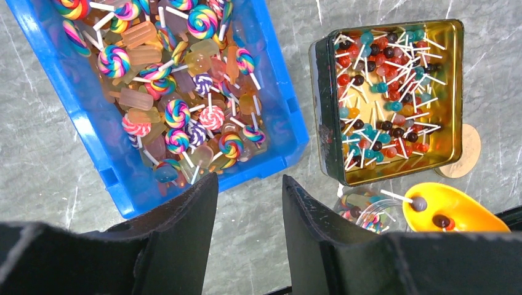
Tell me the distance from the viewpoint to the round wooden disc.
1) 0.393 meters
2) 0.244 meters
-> 1)
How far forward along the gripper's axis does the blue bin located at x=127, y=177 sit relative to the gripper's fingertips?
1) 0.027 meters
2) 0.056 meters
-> 1)
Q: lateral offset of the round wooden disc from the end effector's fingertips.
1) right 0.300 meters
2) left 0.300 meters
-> 1)
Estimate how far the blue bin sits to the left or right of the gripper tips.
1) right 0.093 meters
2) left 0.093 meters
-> 2)
